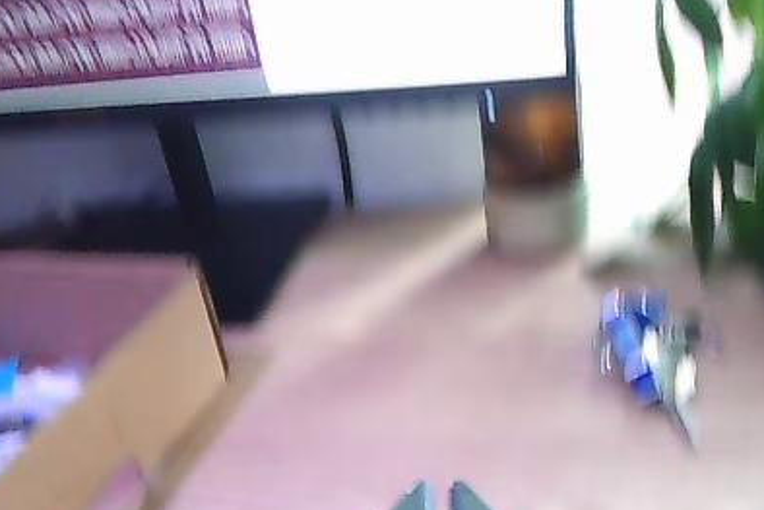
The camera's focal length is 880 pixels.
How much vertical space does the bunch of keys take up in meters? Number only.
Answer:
0.018
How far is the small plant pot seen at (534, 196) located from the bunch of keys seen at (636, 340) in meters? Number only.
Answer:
0.137
